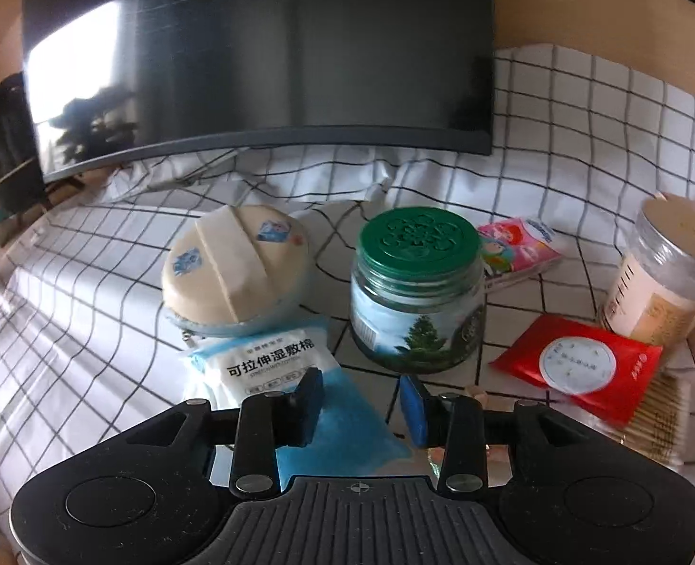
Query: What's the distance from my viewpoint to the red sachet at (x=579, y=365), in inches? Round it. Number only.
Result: 7
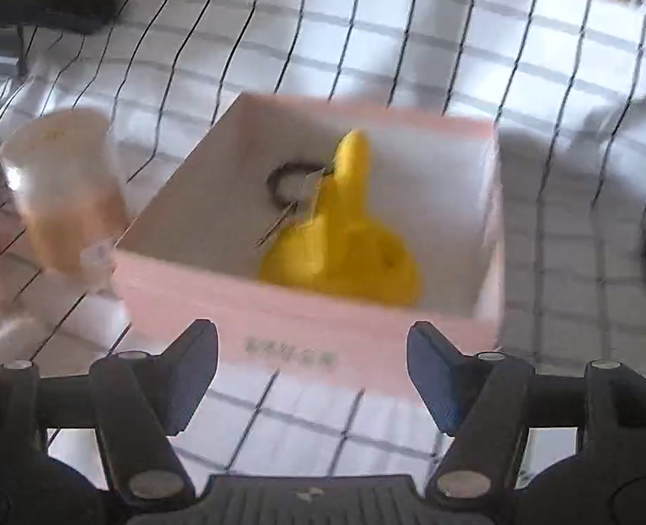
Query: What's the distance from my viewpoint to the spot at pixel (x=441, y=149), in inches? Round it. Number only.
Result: 14
